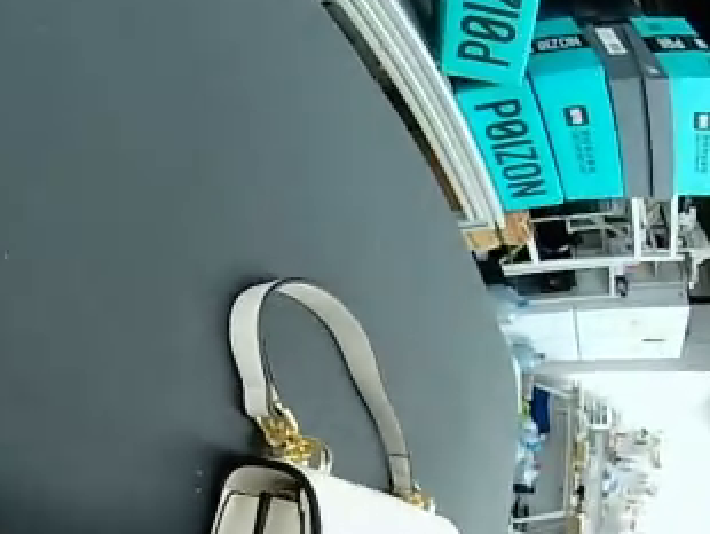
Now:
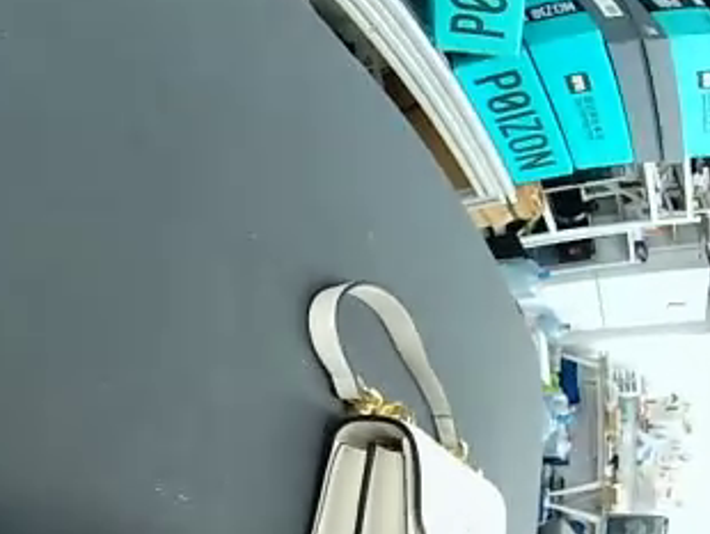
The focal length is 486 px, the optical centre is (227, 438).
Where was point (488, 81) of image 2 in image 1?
[489, 108]
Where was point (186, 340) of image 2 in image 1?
[203, 319]
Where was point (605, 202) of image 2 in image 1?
[590, 236]
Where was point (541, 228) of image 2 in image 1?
[524, 257]
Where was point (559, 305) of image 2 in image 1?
[536, 335]
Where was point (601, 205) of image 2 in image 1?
[585, 238]
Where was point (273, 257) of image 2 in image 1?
[285, 252]
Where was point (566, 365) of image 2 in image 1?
[538, 394]
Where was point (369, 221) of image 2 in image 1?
[372, 229]
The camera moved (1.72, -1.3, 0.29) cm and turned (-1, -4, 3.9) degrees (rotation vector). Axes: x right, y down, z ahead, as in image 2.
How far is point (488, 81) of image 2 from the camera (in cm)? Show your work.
In image 1: (489, 108)
Lens distortion: too large to triangulate
Depth by eye ≈ 58.8 cm
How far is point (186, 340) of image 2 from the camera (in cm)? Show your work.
In image 1: (203, 319)
Lens distortion: small
Without the rotation = (203, 319) rotated by (1, 4, -3.9) degrees = (229, 311)
Disparity in x = 229 - 186 = 43 px
Pixels from centre = 229 - 227 = 2 px
Depth = (focal length × move right - pixels from centre × move ahead) / disparity = (486 × 1.72 - 2 × 0.29) / 43 = (835.92 - 0.58) / 43 = 835.34 / 43 = 19.4 cm
